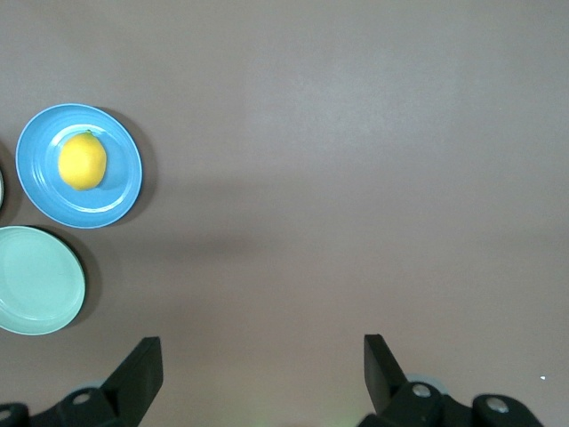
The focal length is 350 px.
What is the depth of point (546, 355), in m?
0.64
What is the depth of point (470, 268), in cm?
60.4
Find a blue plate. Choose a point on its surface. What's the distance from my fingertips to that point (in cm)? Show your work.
Where the fingertips would meet: at (264, 340), depth ≈ 16.4 cm
Blue plate: at (93, 208), depth ≈ 57.5 cm
Forward = object depth - fingertip depth = 57.5 - 16.4 = 41.1 cm
Right of the fingertips ≈ -31.4 cm
Down from the fingertips ≈ -7.0 cm
Distance = √(forward² + right² + down²) = √(41.1² + (-31.4)² + (-7.0)²) = 52.2 cm
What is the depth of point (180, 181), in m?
0.58
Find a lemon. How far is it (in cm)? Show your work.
Pixel: (82, 164)
Edges: (64, 181), (101, 144)
Apparent span = √((101 - 64)² + (181 - 144)²) = 52 px
Physical span ≈ 7.8 cm
Distance = focal length · physical span / apparent span = 350 · 7.8 / 52 = 52.5 cm
